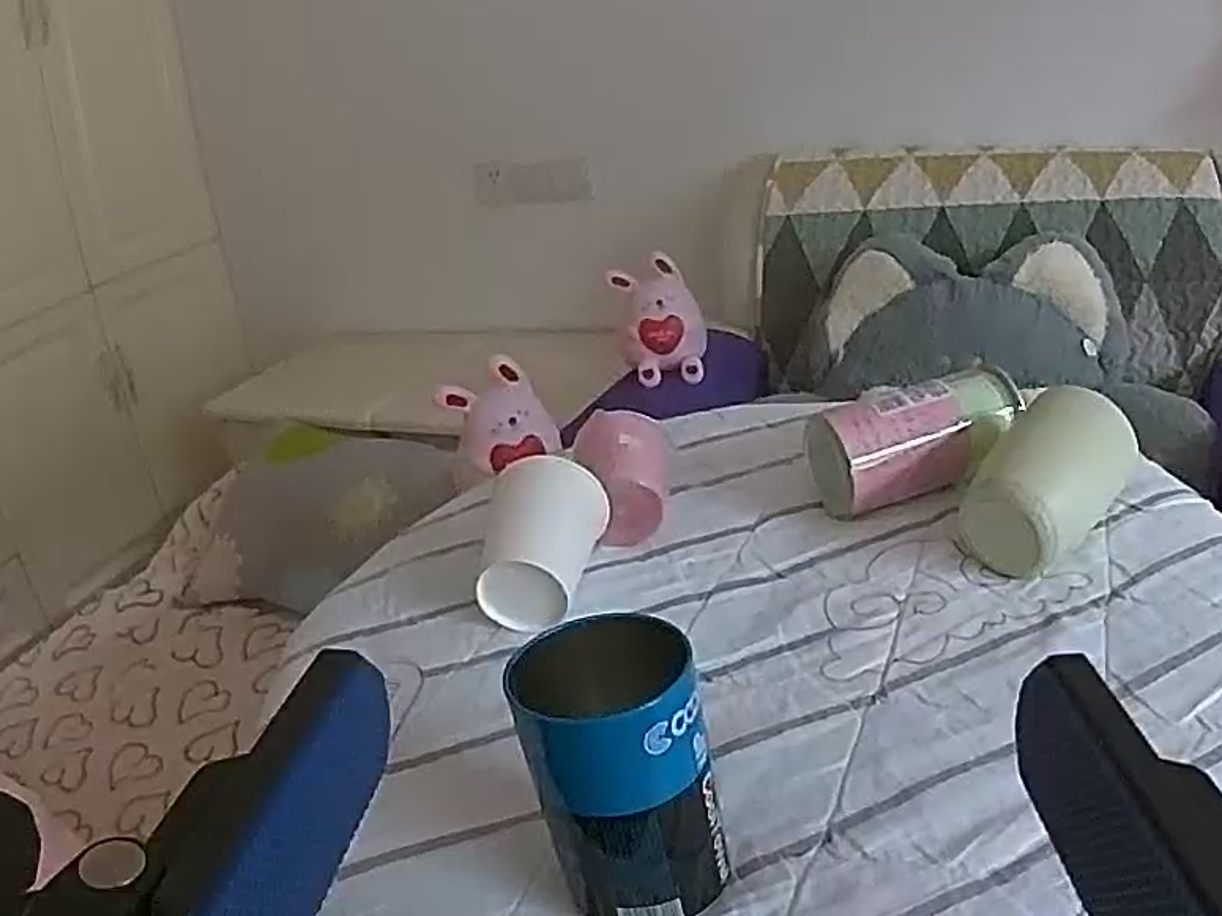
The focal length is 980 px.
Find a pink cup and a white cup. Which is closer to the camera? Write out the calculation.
Pink cup: at (615, 446), depth ≈ 60.5 cm
White cup: at (544, 503), depth ≈ 54.5 cm
Depths: 54.5 < 60.5
Answer: white cup
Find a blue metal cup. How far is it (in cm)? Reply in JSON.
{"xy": [571, 730], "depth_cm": 29.4}
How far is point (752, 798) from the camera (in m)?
0.389
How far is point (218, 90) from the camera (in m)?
1.974
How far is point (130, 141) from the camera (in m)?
1.881
